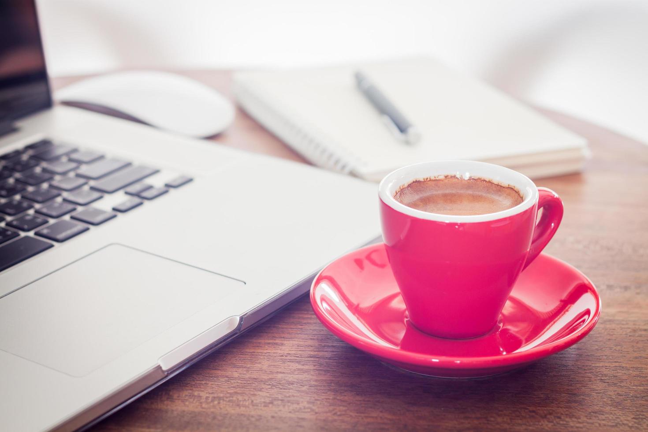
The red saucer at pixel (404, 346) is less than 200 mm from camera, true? Nope
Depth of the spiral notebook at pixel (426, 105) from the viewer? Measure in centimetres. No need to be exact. 56 cm
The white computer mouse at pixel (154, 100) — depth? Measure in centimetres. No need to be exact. 57 cm
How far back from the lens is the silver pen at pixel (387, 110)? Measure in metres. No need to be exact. 0.53 m
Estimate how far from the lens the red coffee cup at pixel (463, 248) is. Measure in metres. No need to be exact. 0.34 m
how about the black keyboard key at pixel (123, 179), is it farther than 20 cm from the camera Yep
